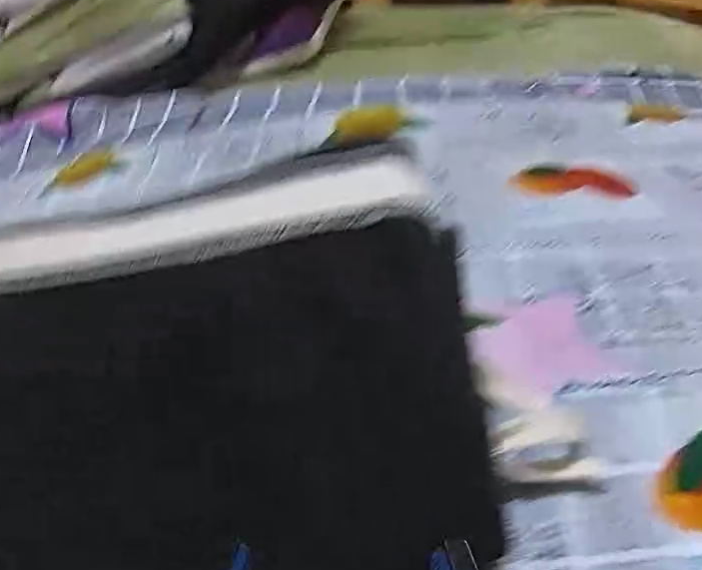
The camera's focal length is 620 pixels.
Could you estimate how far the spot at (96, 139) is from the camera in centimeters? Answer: 62.1
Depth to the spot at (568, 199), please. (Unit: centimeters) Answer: 37.4
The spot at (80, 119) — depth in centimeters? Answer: 63.8
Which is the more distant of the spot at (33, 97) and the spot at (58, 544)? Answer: spot at (33, 97)
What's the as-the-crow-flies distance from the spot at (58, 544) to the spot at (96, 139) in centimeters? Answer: 55.1
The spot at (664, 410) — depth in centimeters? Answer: 22.7
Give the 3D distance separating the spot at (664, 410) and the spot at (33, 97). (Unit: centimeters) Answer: 71.5
